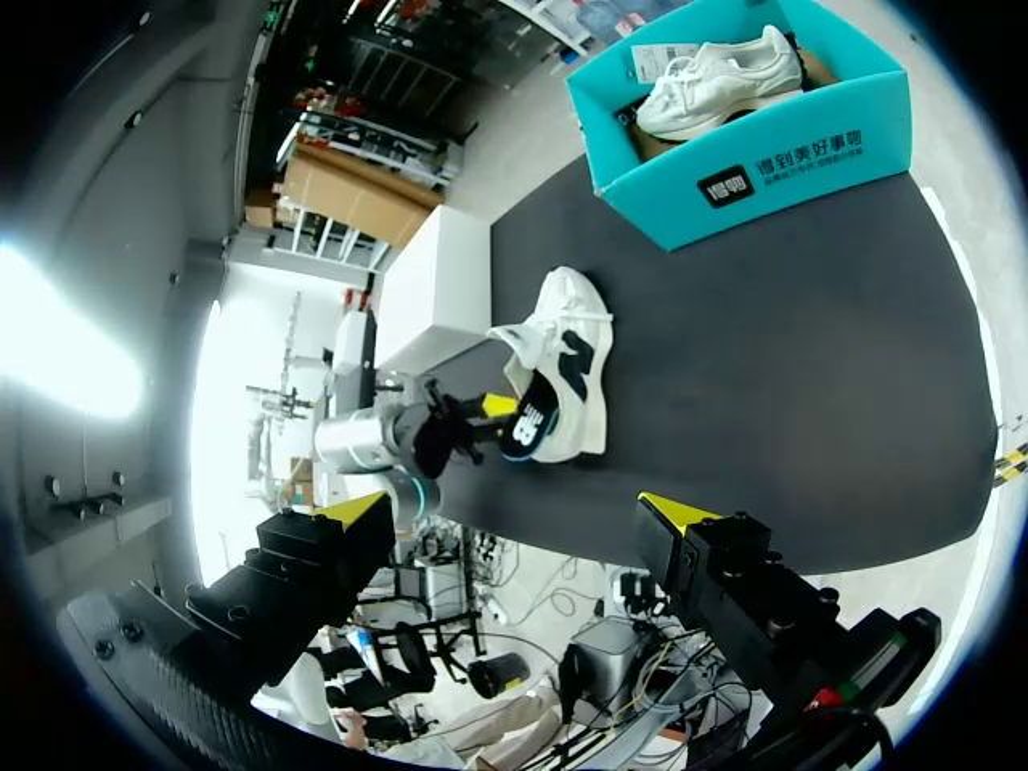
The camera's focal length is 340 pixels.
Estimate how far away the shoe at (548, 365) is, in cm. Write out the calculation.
Physical size ≈ 14.2 cm
Edges: (504, 371), (606, 359)
Apparent size = √((606 − 504)² + (371 − 359)²) = 103 px
Depth = focal length × physical size / apparent size = 340 × 14.2 / 103 = 46.9 cm
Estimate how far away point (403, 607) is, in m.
2.041
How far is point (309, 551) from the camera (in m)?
0.061
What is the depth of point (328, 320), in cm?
459.6
